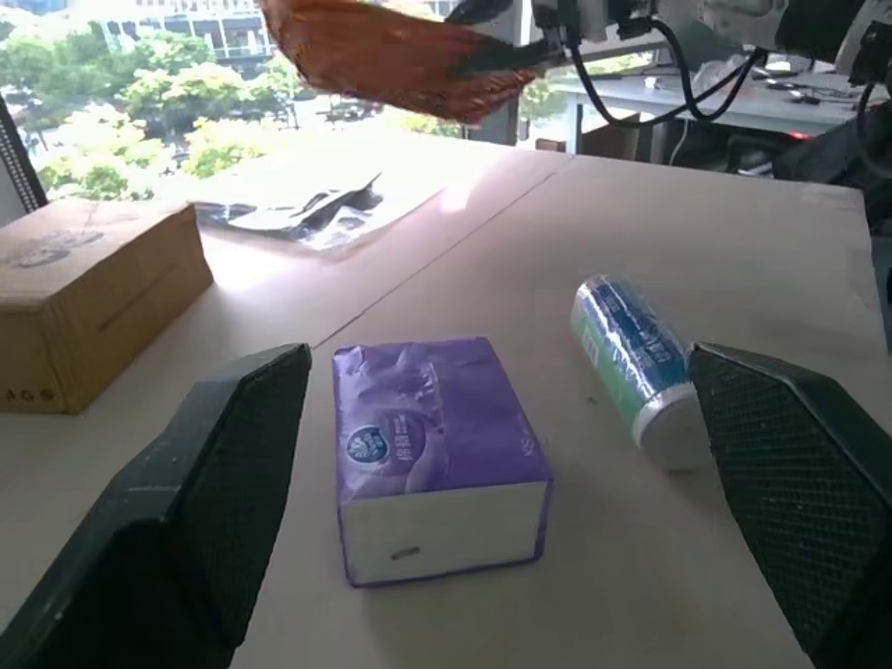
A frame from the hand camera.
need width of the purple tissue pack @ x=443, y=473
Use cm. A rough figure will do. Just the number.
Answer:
8
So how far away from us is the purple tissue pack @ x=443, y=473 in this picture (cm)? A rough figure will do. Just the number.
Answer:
21
